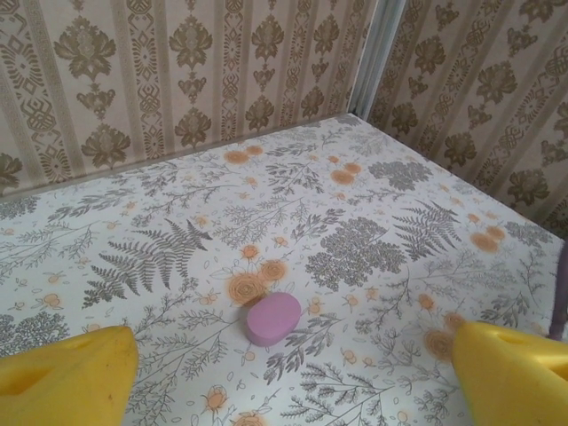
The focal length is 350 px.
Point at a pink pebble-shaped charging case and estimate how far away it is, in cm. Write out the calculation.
Pixel: (275, 315)
Edges: (250, 340), (293, 297)
Size in the image = sqrt((293 - 250)**2 + (340 - 297)**2) = 61 px
Physical size ~ 6.0 cm
Distance from the camera = focal length * physical size / size in the image = 350 * 6.0 / 61 = 34.4 cm
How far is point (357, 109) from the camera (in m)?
0.83
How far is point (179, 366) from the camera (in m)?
0.31
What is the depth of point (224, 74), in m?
0.57
